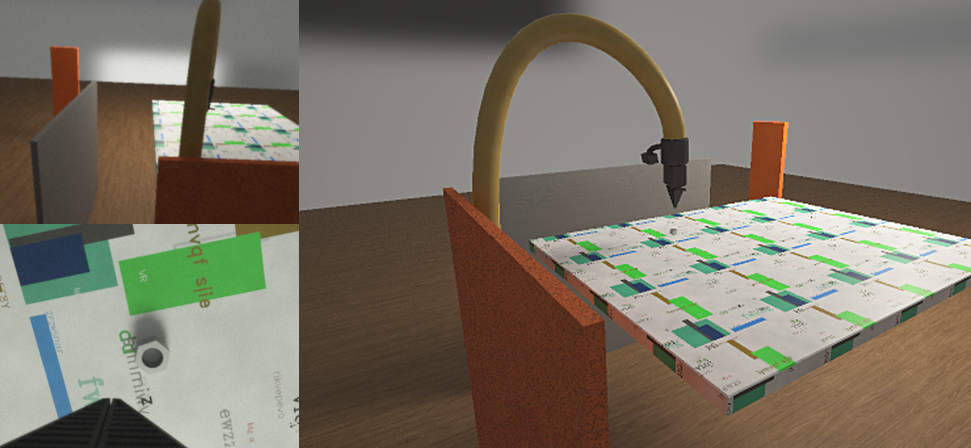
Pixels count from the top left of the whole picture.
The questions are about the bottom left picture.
side shift to align with the nut located at [155, 364]: Right: 0.02 meters
the nut located at [155, 364] approach depth from the fingertips: 0.07 meters
